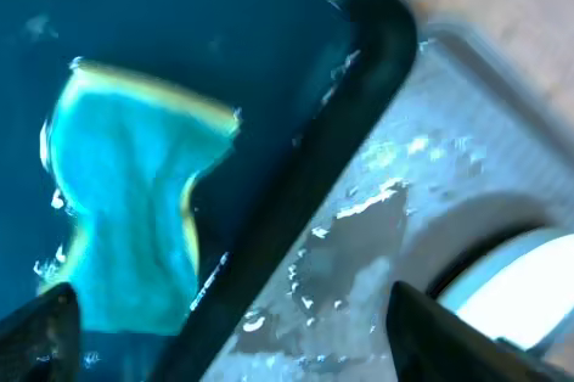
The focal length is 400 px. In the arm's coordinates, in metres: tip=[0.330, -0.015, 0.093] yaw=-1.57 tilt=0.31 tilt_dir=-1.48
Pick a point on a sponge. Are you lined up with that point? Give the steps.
Sponge: at (130, 224)
Spot straight below the gripper: (175, 175)
Error right in the picture: about -0.020 m
Error up in the picture: about -0.021 m
Picture right, in the arm's axes = (cos(yaw), sin(yaw)) = (cos(-1.57), sin(-1.57)) = (0.001, -1.000)
Picture up, in the arm's axes = (-sin(yaw), cos(yaw)) = (1.000, 0.001)
Move = error right * picture right + error up * picture up = -0.020 * (0.001, -1.000) + (-0.021) * (1.000, 0.001) = (-0.021, 0.020) m
Target = tip + move = (0.330, -0.015) + (-0.021, 0.020) = (0.309, 0.005) m
Distance to move = sqrt((-0.021)^2 + 0.020^2) = 0.029 m
Lined up (within 0.02 m)? 0.029 >= 0.02, so no
